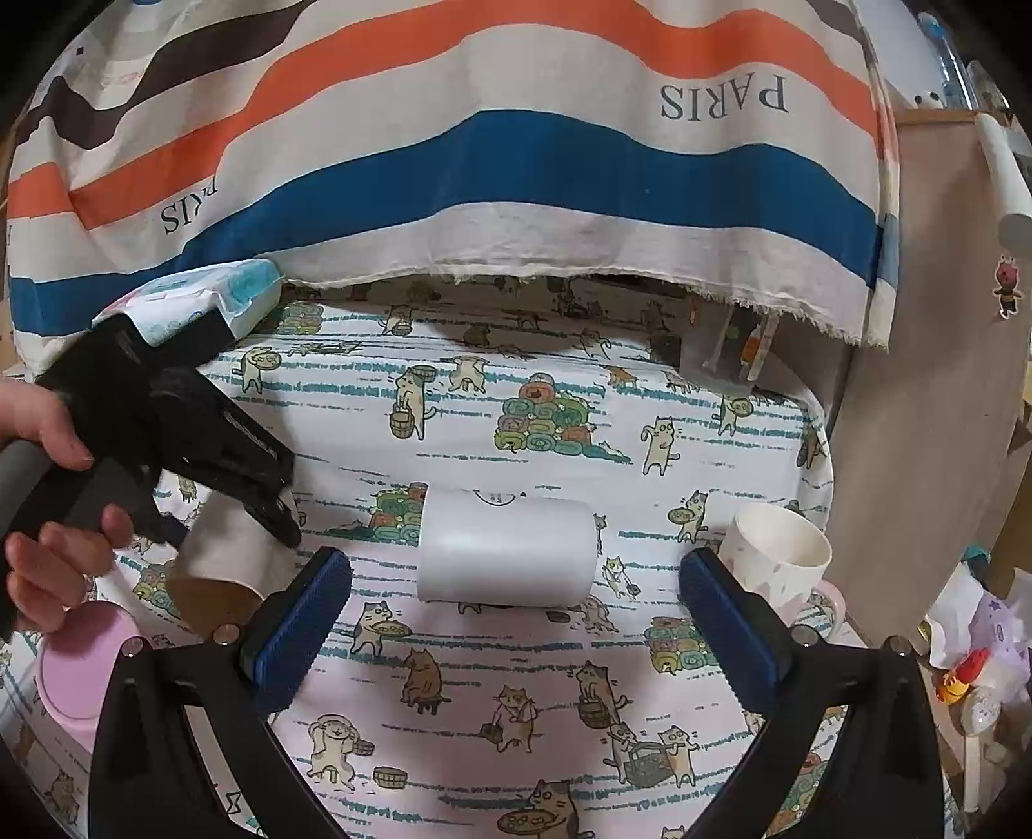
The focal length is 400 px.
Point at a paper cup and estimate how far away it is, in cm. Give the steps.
Position in the image: (503, 548)
Edge pixels: (418, 543), (596, 554)
Size in pixels = sqrt((596 - 418)**2 + (554 - 543)**2) = 178 px
Real size ~ 10.9 cm
Distance from the camera = focal length * real size / size in pixels = 400 * 10.9 / 178 = 24.5 cm
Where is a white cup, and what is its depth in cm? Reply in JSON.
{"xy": [768, 563], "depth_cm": 19.7}
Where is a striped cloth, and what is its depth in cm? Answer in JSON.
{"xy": [714, 146], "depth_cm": 21.3}
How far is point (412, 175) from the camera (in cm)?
24.0
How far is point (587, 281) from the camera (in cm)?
40.7
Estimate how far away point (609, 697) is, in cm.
19.7
